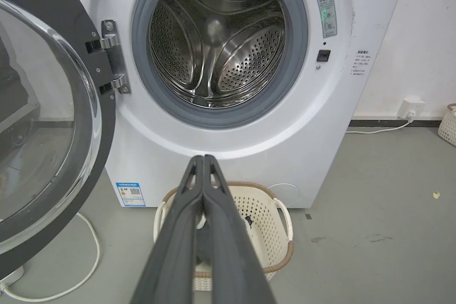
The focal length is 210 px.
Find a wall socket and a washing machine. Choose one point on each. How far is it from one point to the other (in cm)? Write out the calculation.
Wall socket: at (411, 104), depth ≈ 96.8 cm
Washing machine: at (127, 85), depth ≈ 44.0 cm
Gap in the image plane ≈ 115.2 cm
Depth gap = 96.8 - 44.0 = 52.8 cm
Total distance = √(gap in the image plane² + depth gap²) = √(115.2² + 52.8²) = 126.7 cm
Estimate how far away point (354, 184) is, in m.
0.782
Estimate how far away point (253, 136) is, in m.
0.511
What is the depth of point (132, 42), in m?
0.394
